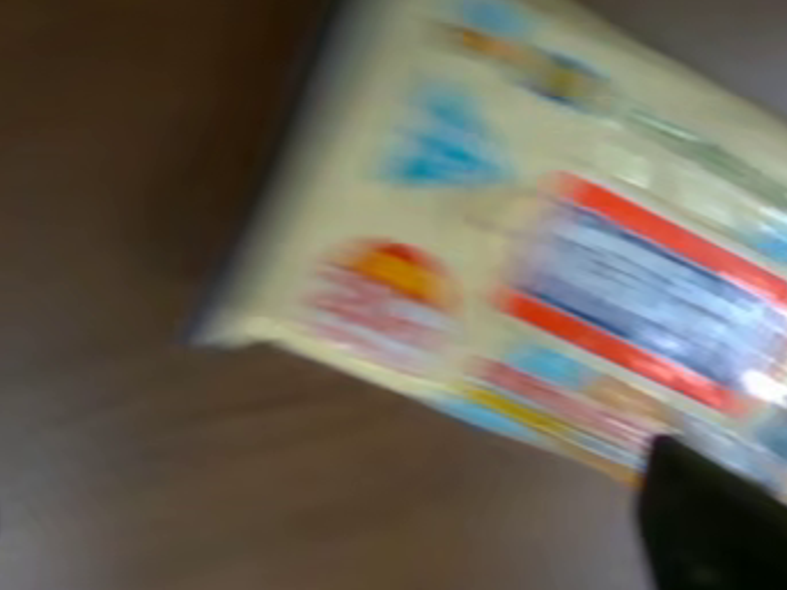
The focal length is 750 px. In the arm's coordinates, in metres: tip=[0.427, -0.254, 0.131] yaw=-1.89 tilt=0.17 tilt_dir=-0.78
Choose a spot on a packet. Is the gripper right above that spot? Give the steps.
Packet: at (570, 249)
Going straight down, the gripper lands at: (284, 225)
Offset right in the picture ≈ 0.078 m
Offset up in the picture ≈ -0.007 m
Picture right, in the arm's axes = (cos(yaw), sin(yaw)) = (cos(-1.89), sin(-1.89)) = (-0.314, -0.949)
Picture up, in the arm's axes = (-sin(yaw), cos(yaw)) = (0.949, -0.314)
Move = offset right * picture right + offset up * picture up = 0.078 * (-0.314, -0.949) + (-0.007) * (0.949, -0.314) = (-0.031, -0.072) m
Goal = tip + move = (0.427, -0.254) + (-0.031, -0.072) = (0.396, -0.326) m
Length of the move = sqrt((-0.031)^2 + (-0.072)^2) = 0.078 m
Lined up (within 0.02 m)? 0.078 >= 0.02, so no
